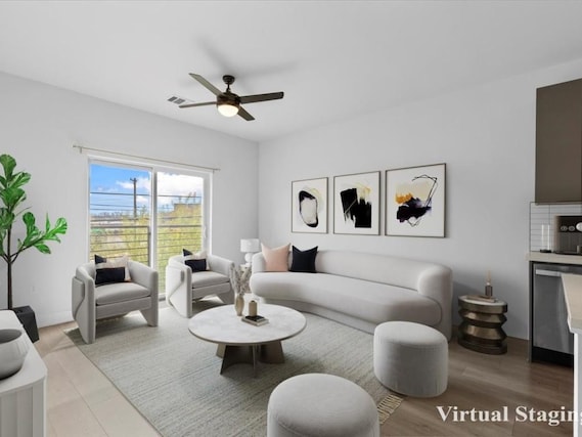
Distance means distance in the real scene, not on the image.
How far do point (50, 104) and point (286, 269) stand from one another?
12.2 ft

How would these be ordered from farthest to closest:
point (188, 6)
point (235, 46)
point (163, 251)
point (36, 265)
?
point (163, 251) → point (36, 265) → point (235, 46) → point (188, 6)

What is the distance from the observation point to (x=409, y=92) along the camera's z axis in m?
3.64

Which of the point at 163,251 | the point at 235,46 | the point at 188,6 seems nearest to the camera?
the point at 188,6

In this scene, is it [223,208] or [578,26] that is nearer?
[578,26]

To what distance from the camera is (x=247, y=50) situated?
2656mm

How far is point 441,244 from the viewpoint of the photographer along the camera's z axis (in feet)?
12.2

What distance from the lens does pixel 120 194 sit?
159 inches

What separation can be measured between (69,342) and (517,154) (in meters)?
5.09

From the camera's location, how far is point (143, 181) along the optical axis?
14.0 ft

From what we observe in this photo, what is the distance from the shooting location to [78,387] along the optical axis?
213 cm

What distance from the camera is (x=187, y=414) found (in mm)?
1867

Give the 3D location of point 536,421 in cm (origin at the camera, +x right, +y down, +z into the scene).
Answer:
(155, 128, 192)

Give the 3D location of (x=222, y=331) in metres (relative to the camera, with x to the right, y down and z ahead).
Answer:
(-0.56, 0.91, 2.32)

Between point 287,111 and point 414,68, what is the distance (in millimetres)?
1745

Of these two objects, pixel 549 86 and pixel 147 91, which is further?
pixel 147 91

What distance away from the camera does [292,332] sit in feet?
7.72

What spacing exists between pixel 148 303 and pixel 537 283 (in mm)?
3873

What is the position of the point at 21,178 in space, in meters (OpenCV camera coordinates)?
(-2.68, -0.40, 2.77)

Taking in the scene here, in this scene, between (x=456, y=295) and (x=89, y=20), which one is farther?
(x=456, y=295)

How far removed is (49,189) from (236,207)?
281 centimetres

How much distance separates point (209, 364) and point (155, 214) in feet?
8.78

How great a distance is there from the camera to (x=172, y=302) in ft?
12.9
